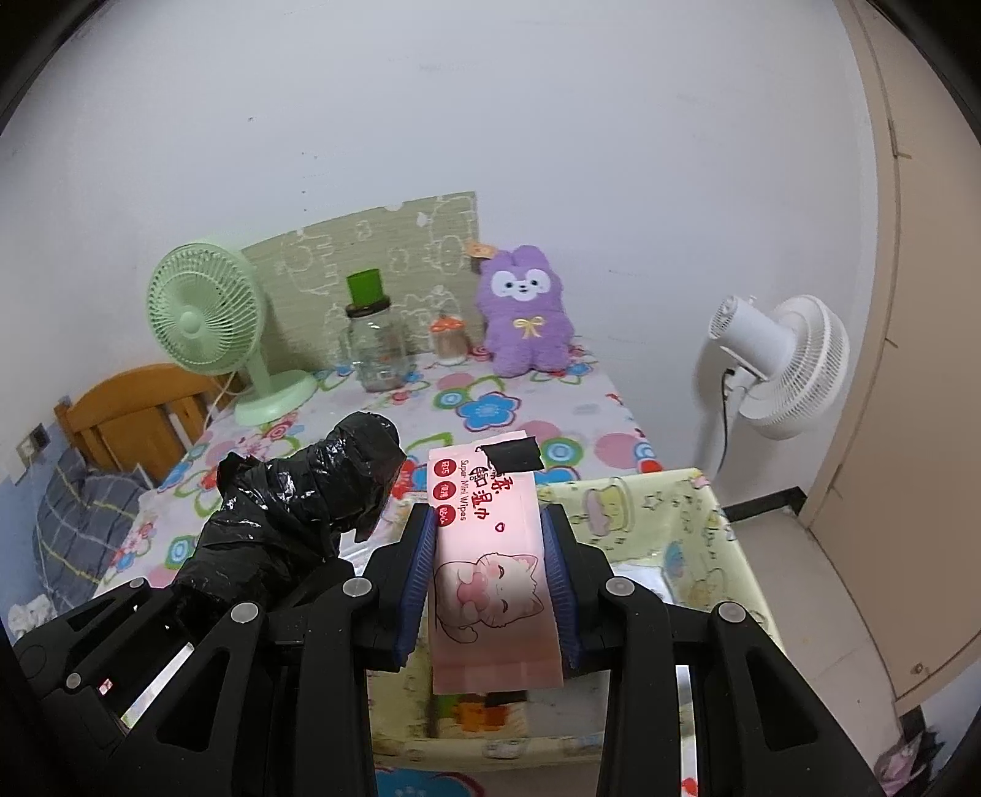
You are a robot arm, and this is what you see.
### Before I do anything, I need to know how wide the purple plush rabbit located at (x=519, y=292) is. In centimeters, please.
12.0 centimeters.

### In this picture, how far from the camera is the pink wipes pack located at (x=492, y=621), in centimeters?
10.1 centimeters.

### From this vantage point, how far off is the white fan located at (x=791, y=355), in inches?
19.4 inches.

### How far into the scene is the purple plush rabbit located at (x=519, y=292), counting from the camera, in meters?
0.547 meters.

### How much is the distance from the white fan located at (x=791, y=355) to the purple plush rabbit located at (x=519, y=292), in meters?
0.491 meters.

